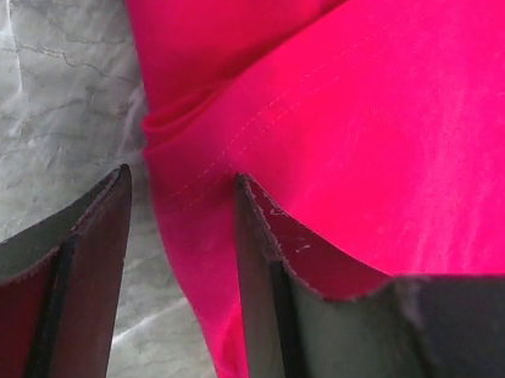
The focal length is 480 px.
Along the tool's pointing axis, how far past the tip is the crimson cloth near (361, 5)? Report lengths in millimeters. 49
For alignment with the crimson cloth, is a rightward move of the end effector required? yes
